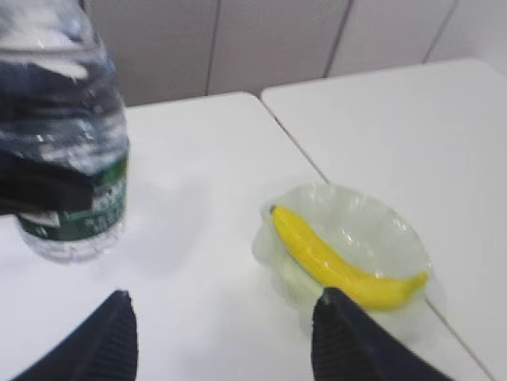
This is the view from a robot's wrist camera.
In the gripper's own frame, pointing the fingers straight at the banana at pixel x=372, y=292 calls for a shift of 17.8 cm to the right and 23.5 cm down.
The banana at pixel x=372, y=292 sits 52.7 cm from the camera.
